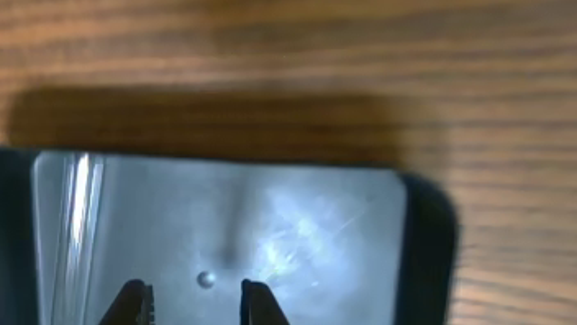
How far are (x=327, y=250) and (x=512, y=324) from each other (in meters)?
0.081

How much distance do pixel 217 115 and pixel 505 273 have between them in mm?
133

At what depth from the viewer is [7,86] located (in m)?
0.223

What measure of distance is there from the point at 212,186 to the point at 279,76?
54 millimetres

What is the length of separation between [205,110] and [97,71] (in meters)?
0.050

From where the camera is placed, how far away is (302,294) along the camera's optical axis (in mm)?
238

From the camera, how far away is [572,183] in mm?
228

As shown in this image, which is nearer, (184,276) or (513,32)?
(513,32)

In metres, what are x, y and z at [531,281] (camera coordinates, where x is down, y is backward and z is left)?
(0.048, -0.236, -0.096)

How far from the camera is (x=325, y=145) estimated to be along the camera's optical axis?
0.740 ft

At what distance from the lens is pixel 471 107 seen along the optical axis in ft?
0.728

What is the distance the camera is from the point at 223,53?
0.717 ft

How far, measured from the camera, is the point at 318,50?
218mm

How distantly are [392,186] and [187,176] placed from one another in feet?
0.277

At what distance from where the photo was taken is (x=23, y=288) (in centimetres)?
22.9

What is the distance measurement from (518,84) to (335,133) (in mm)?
70

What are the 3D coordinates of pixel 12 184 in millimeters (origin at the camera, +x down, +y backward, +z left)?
(10, -216, 119)

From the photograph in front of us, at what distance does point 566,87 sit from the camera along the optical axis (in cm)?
22.0

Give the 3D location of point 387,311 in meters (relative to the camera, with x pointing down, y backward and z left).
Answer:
(0.062, -0.238, -0.040)
